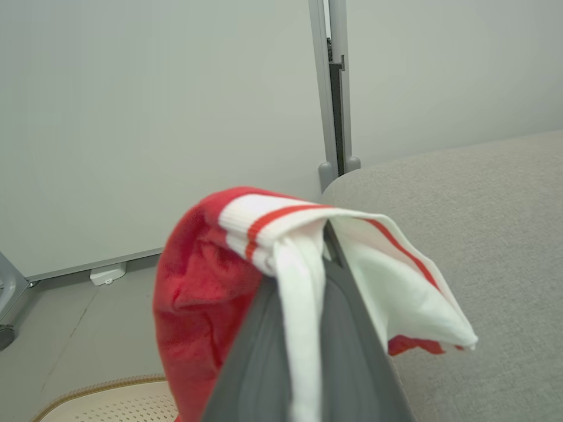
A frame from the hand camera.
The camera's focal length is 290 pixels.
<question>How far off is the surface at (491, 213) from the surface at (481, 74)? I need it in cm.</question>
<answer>~57.7 centimetres</answer>
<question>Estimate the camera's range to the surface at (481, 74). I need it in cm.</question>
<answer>~68.1 centimetres</answer>
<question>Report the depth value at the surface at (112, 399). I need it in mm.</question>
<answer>~487 millimetres</answer>
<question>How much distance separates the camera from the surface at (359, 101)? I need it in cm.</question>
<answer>~70.5 centimetres</answer>
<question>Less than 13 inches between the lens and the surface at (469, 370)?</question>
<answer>yes</answer>
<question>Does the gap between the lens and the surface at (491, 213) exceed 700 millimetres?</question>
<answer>no</answer>
